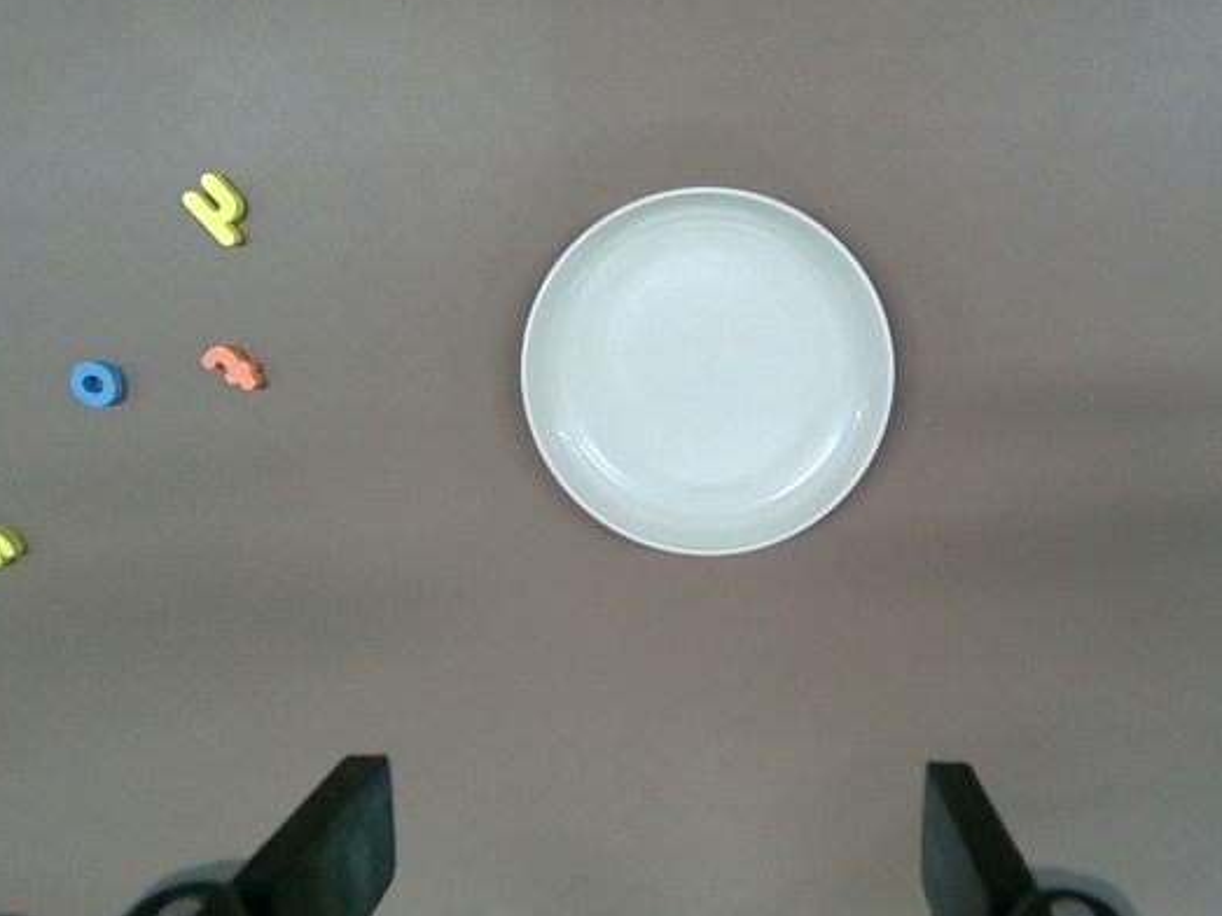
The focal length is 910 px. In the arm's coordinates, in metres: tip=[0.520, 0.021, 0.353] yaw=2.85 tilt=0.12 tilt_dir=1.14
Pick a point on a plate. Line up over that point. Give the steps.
Plate: at (711, 368)
Going straight down, the gripper lands at: (709, 412)
Offset right in the image ≈ 0.001 m
Offset up in the image ≈ 0.025 m
Image right, in the arm's axes = (cos(yaw), sin(yaw)) = (cos(2.85), sin(2.85)) = (-0.958, 0.287)
Image up, in the arm's axes = (-sin(yaw), cos(yaw)) = (-0.287, -0.958)
Move = offset right × image right + offset up × image up = 0.001 × (-0.958, 0.287) + 0.025 × (-0.287, -0.958) = (-0.008, -0.024) m
New position = tip + move = (0.520, 0.021) + (-0.008, -0.024) = (0.512, -0.003) m
Distance to move = √((-0.008)² + (-0.024)²) = 0.025 m
Already lined up (within 0.02 m)? 0.025 ≥ 0.02, so no
